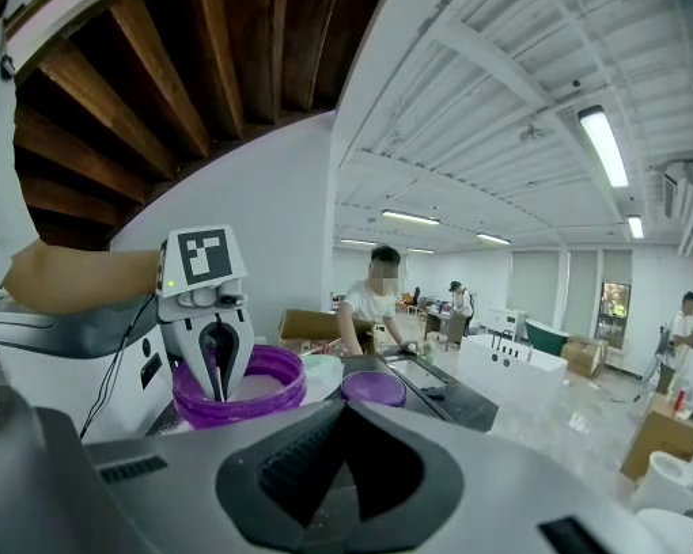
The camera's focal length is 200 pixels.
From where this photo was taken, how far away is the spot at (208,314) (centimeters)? 20.4 cm
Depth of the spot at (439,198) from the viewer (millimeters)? 3404 mm
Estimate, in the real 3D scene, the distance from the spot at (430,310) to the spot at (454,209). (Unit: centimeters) 233.4 cm
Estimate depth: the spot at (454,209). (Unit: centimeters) 376.9 cm
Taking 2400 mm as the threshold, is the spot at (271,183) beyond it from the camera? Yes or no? no
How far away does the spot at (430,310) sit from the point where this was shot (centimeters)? 467.3 cm
